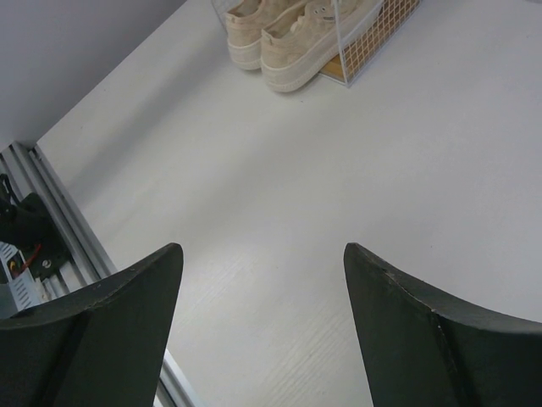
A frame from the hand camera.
How far is point <268, 237> from me, looking through this camera? (in millimetres) Number only.
Answer: 452
If I'm looking through this camera, how far away is point <507, 248>? (in millimetres) Number only.
Answer: 355
How far is point <109, 71> from me, looking through this camera? (in millimetres) Number only.
Answer: 811
dist point <507, 248> to point <239, 25>? (in millimetres) Number only.
Answer: 487
How much distance separates the camera from point <114, 130>? (in millimetres) Number only.
Answer: 663
Estimate the distance from the camera to point <239, 25>. (in millimetres) Number only.
Answer: 530
